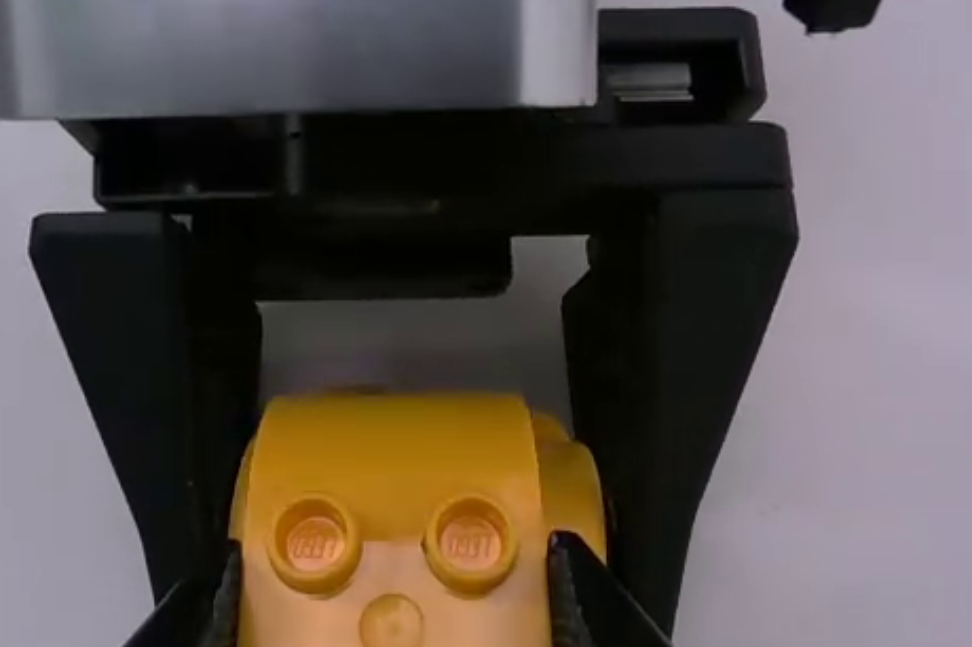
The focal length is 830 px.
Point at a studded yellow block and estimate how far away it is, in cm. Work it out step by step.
Pixel: (394, 519)
Opposite edges: (244, 584), (546, 589)
Span in the image = √((546 - 244)² + (589 - 584)²) = 302 px
Physical span ≈ 3.3 cm
Distance = focal length · physical span / span in the image = 830 · 3.3 / 302 = 9.1 cm
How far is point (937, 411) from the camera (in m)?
0.165
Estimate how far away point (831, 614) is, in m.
0.142
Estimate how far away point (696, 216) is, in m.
0.106
